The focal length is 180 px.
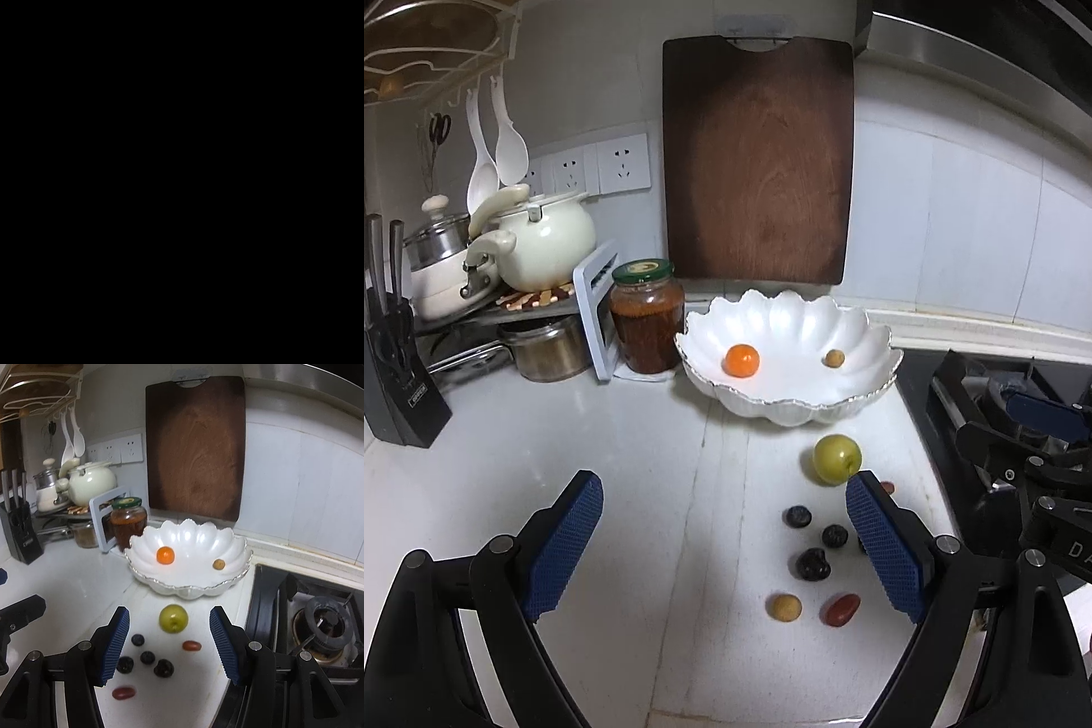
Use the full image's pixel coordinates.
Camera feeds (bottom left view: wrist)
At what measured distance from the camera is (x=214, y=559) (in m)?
0.46

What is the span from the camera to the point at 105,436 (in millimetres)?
513

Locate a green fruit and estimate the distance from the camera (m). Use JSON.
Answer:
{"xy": [173, 618], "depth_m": 0.268}

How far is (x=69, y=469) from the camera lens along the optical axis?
0.44m

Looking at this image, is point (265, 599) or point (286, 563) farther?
point (286, 563)

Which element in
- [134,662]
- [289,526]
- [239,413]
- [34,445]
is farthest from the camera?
[34,445]

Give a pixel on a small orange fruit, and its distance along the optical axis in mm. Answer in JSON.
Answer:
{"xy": [165, 555], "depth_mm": 431}

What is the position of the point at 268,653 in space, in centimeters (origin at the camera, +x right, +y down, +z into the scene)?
(4.0, 4.7, 6.6)

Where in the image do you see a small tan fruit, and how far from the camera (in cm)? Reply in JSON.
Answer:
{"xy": [218, 564], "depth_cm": 41.6}

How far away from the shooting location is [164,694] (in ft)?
0.62

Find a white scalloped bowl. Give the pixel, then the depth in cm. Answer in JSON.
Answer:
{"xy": [235, 546], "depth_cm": 45.1}

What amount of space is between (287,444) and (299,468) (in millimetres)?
65

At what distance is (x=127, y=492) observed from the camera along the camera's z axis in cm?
56.7

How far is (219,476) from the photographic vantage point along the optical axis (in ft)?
1.39

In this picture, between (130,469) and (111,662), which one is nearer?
(111,662)

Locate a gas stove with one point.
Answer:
(321, 627)

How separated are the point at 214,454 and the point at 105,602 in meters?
0.42

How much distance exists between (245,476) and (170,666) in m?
0.44

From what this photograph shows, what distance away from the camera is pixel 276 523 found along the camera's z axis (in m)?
0.45

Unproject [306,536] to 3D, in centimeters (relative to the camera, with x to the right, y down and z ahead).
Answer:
(34.3, -3.3, 42.2)

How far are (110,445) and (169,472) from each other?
248 millimetres

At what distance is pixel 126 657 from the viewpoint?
0.22m
